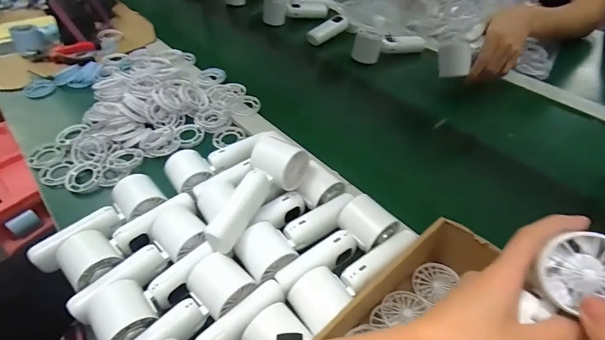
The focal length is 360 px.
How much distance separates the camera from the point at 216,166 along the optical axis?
0.51m

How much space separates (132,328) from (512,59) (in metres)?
0.69

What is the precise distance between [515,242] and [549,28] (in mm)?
738

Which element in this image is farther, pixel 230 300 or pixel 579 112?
pixel 579 112

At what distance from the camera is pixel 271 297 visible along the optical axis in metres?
0.36

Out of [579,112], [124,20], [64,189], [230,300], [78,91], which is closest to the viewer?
[230,300]

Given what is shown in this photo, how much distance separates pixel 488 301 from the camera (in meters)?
0.24

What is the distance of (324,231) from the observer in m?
0.43

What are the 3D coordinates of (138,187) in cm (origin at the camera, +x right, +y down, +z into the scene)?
(-21.0, 2.3, 45.9)

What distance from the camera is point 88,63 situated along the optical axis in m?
0.75

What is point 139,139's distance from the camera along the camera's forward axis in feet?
1.89

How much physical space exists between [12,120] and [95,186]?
29.0 cm

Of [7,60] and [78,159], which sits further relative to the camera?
[7,60]

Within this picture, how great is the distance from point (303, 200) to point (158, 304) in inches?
7.85

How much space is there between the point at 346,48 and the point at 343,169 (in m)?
0.34

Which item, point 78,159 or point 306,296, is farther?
point 78,159

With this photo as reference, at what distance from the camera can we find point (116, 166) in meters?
0.55

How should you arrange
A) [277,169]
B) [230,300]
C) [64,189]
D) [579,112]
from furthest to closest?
[579,112] > [64,189] > [277,169] > [230,300]

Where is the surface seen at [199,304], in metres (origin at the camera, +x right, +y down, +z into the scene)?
(-0.105, 0.137, 0.366)

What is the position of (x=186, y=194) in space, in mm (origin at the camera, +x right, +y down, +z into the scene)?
(-150, 32, 465)

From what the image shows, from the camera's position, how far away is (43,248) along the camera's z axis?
1.363ft

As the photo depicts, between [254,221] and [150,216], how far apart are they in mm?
130

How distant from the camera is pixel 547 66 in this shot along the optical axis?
27.65 inches
